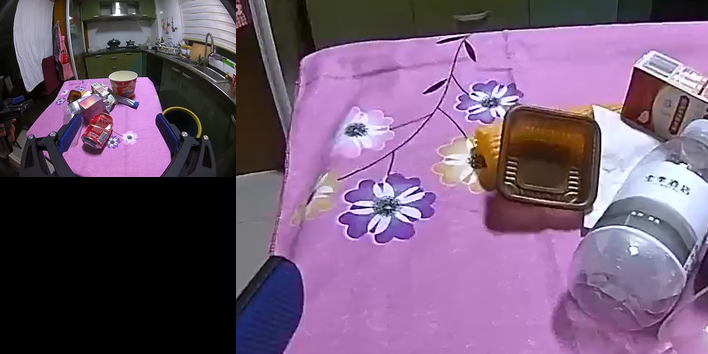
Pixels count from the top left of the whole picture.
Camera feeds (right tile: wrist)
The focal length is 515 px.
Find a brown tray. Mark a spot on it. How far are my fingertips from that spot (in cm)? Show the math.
Where the fingertips would meet: pixel (512, 253), depth: about 13.1 cm
Brown tray: pixel (548, 160), depth: about 37.9 cm
Ahead = object depth - fingertip depth = 37.9 - 13.1 = 24.8 cm
Right of the fingertips: about 2.6 cm
Down from the fingertips: about -0.5 cm
Straight-line distance = sqrt(ahead^2 + right^2 + down^2) = sqrt(24.8^2 + 2.6^2 + (-0.5)^2) = 24.9 cm
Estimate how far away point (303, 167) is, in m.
0.42
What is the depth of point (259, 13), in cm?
122.0
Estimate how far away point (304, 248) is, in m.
0.33
